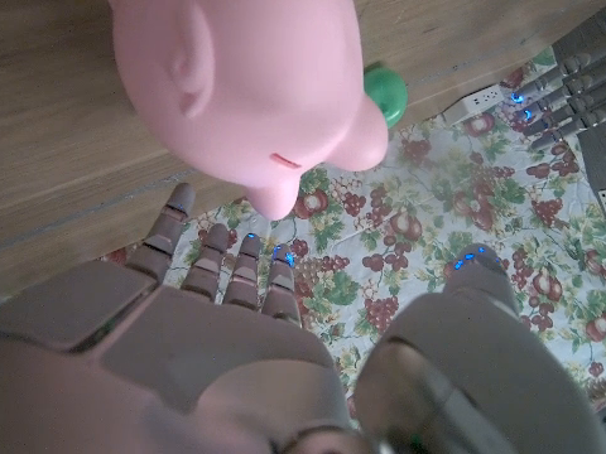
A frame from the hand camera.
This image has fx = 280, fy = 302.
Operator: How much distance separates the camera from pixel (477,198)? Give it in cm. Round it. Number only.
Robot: 82
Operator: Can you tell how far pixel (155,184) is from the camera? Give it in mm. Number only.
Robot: 374
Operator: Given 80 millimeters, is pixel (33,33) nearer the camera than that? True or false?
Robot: false
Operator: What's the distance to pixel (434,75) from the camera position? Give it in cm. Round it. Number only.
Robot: 52
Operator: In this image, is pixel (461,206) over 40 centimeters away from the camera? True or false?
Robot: true
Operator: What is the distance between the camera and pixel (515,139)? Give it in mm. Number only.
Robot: 892
